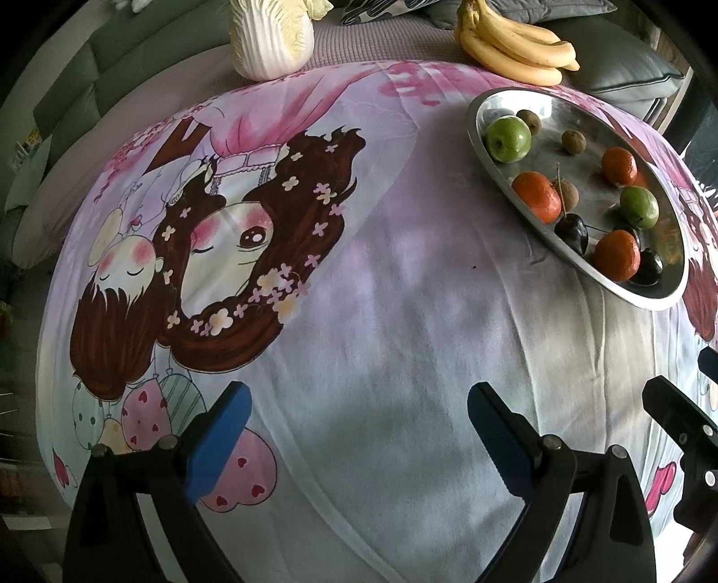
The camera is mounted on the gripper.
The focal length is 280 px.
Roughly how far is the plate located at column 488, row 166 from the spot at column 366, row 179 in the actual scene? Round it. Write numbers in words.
nine centimetres
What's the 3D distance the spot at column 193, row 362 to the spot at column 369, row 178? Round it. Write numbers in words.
eighteen centimetres
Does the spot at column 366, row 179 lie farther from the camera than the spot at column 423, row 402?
yes
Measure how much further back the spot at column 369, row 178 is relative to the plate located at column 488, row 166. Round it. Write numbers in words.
four centimetres
